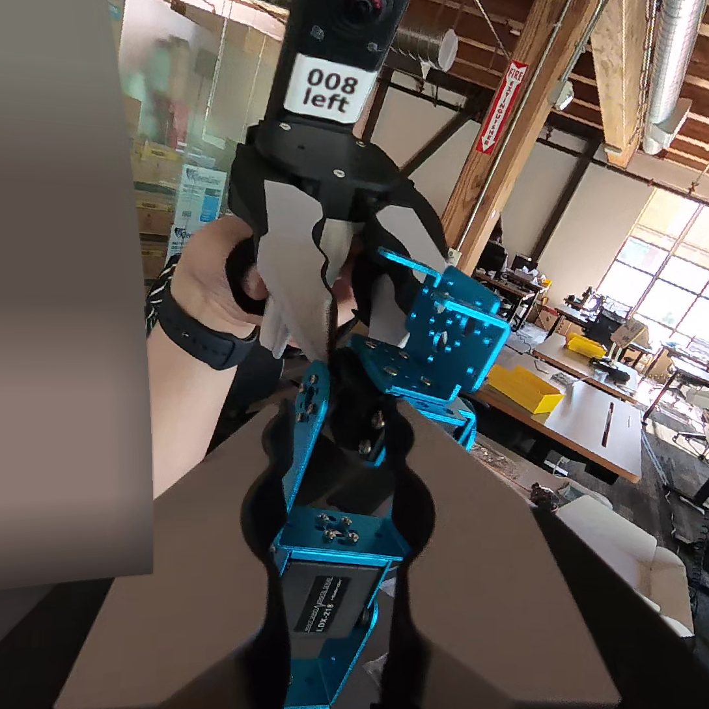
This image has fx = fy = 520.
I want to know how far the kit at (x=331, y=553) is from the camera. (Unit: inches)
7.0in
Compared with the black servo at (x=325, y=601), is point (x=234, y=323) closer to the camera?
no
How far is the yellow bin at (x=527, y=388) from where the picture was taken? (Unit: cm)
230.7cm
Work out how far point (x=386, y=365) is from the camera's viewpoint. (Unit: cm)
17.4cm
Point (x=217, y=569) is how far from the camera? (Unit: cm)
7.7cm
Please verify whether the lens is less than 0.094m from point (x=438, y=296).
no
